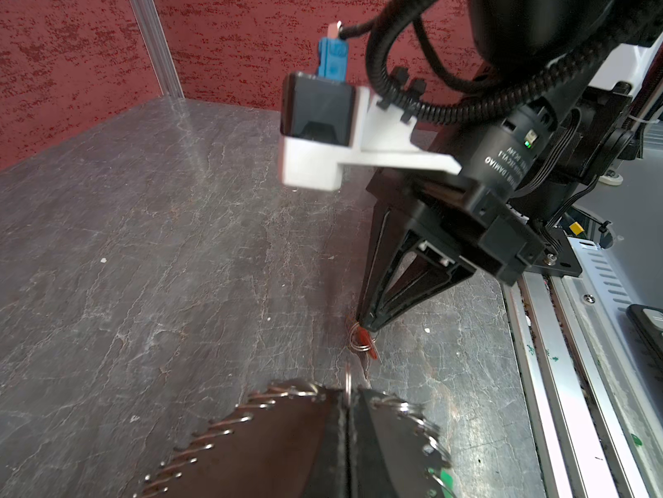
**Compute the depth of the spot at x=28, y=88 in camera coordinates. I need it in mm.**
478 millimetres

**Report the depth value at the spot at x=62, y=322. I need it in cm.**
26.6 centimetres

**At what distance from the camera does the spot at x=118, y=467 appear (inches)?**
7.5 inches

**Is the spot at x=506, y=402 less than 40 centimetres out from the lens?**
yep

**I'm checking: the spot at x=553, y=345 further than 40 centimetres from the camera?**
nope

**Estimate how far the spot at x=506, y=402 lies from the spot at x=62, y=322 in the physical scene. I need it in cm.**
38.5 centimetres

